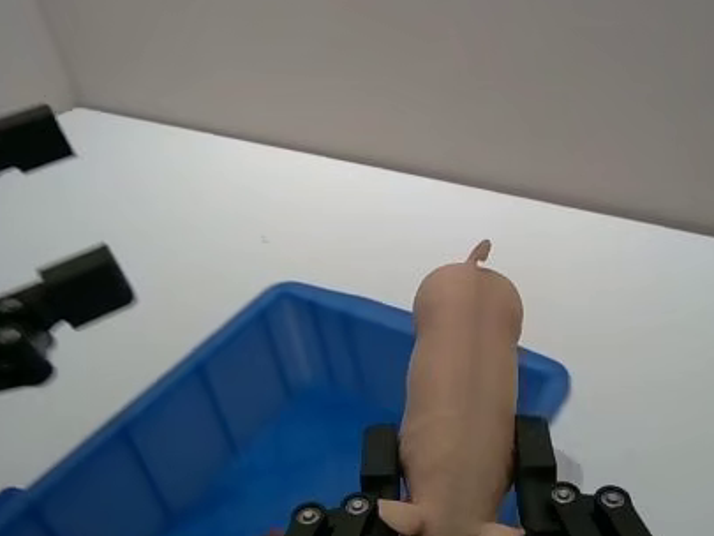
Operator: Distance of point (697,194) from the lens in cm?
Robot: 46.8 cm
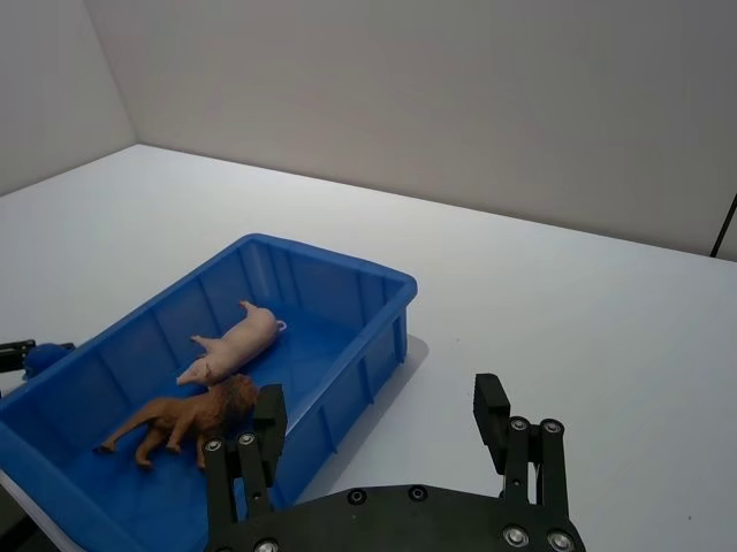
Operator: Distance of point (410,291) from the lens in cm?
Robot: 32.7 cm
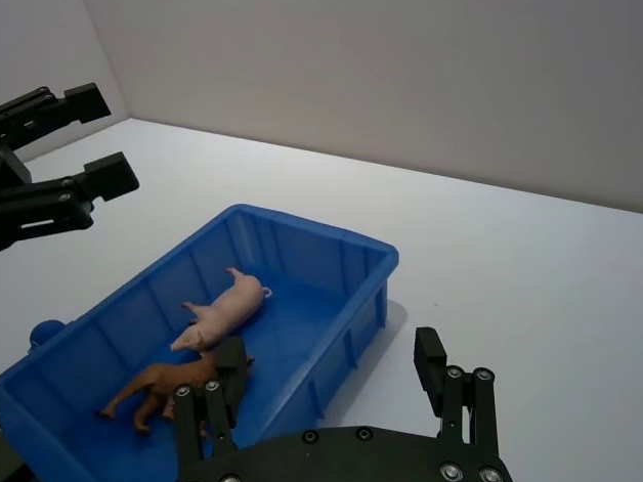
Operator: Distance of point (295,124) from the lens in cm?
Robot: 62.3 cm
